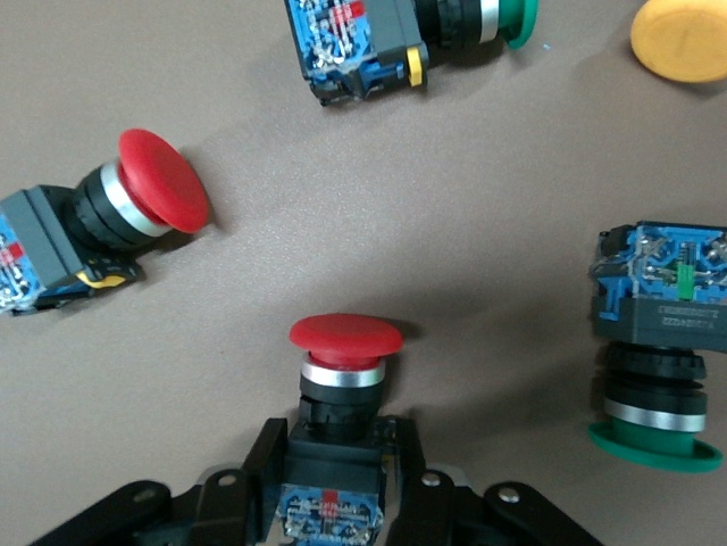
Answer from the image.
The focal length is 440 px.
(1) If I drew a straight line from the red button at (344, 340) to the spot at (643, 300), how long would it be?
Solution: approximately 9.6 centimetres
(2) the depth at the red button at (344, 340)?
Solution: approximately 14.2 centimetres
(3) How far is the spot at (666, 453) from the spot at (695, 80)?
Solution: approximately 12.7 centimetres
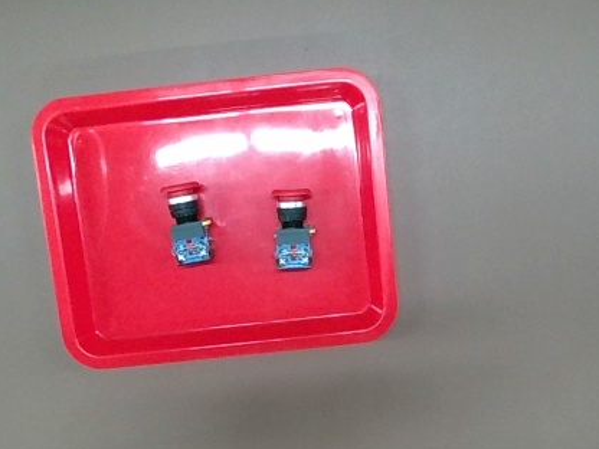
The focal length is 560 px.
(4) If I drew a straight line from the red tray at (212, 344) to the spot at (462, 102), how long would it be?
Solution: approximately 34.4 centimetres
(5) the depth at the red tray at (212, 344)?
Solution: approximately 54.2 centimetres
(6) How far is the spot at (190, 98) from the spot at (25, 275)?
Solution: approximately 24.8 centimetres
